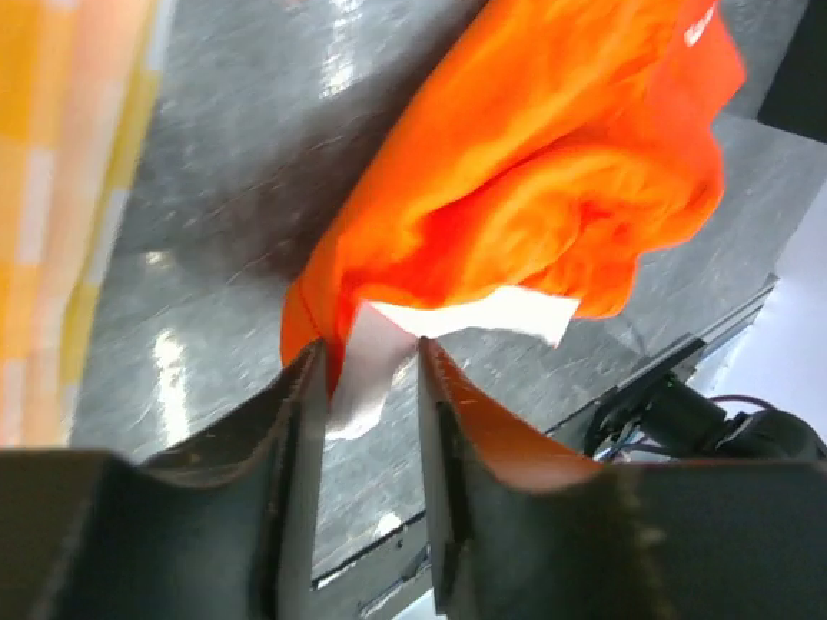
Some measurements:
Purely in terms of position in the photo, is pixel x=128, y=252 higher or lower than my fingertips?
Higher.
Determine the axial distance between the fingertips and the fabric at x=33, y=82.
Approx. 1.4 cm.
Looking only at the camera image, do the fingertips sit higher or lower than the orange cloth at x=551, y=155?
Lower.
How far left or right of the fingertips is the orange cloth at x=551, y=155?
6.0 cm to the right.
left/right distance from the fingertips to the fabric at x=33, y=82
6.3 cm to the left.
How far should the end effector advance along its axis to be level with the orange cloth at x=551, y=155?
Approx. 6.9 cm.
